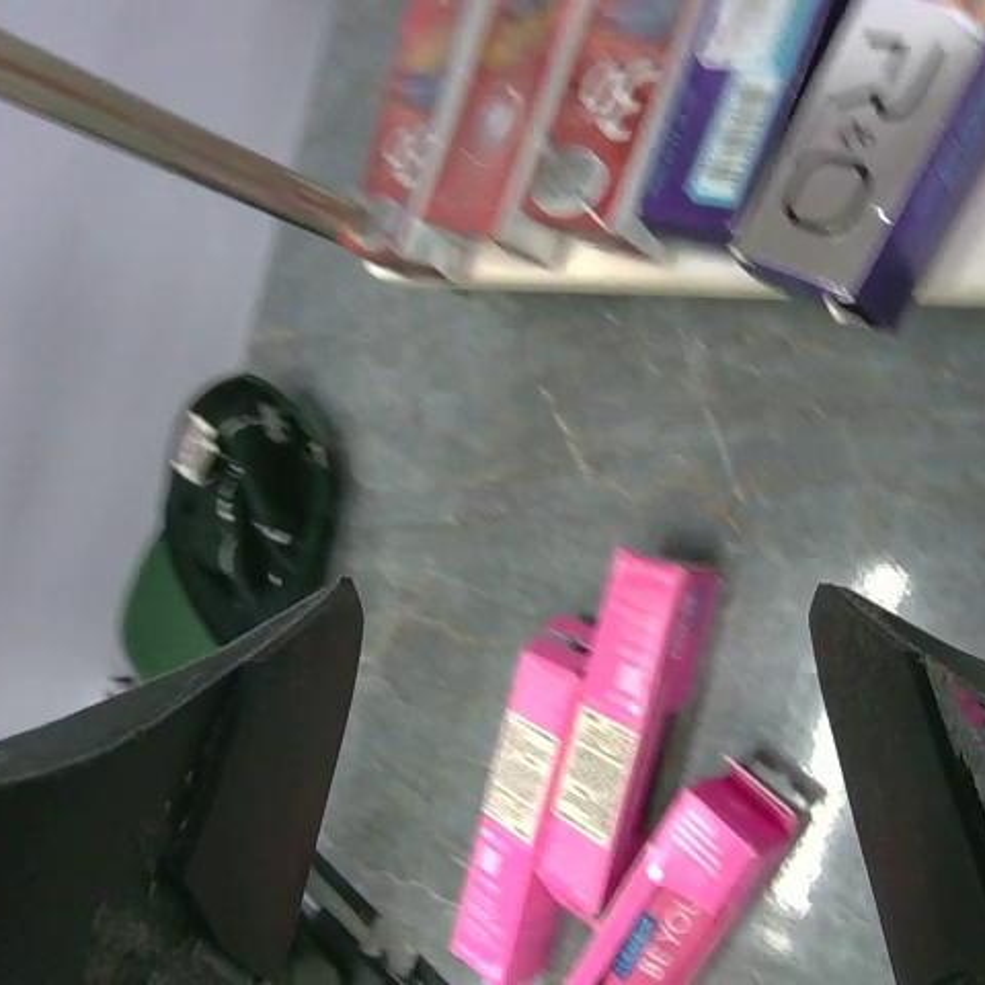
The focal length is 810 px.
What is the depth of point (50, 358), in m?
0.63
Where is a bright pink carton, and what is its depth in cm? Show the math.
Pixel: (655, 614)
Endpoints: (580, 915), (669, 561)
Apparent size = sqrt((669 - 580)^2 + (915 - 561)^2) = 365 px
True size: about 16.5 cm
Distance = focal length * true size / apparent size = 810 * 16.5 / 365 = 36.6 cm
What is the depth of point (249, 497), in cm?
55.3
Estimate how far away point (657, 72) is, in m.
0.30
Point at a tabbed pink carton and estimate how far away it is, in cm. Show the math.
Pixel: (729, 830)
Endpoints: (639, 860), (734, 921)
Apparent size = sqrt((734 - 639)^2 + (921 - 860)^2) = 113 px
True size: about 4.6 cm
Distance = focal length * true size / apparent size = 810 * 4.6 / 113 = 33.0 cm
